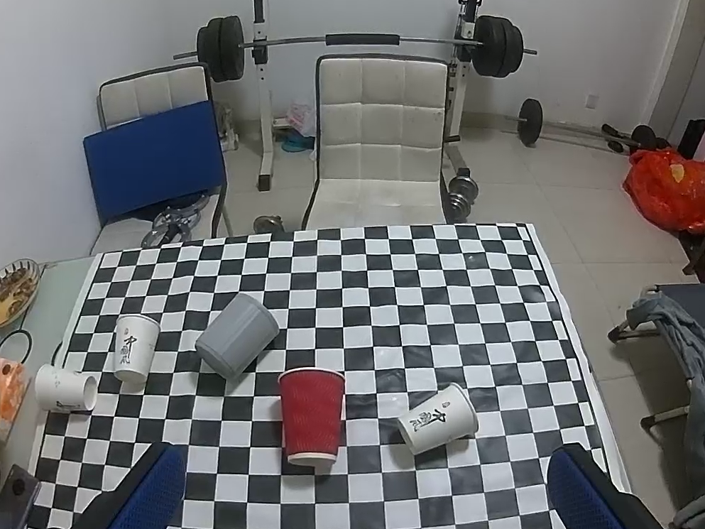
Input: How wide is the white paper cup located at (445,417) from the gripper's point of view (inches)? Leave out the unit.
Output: 2.4
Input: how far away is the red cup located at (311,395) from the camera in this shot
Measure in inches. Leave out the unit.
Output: 21.2
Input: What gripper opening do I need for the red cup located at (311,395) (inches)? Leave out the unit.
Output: 2.9
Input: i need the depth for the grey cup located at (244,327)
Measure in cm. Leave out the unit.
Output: 59.9
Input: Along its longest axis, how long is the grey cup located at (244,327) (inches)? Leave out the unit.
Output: 4.5
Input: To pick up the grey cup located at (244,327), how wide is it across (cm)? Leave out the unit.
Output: 8.0
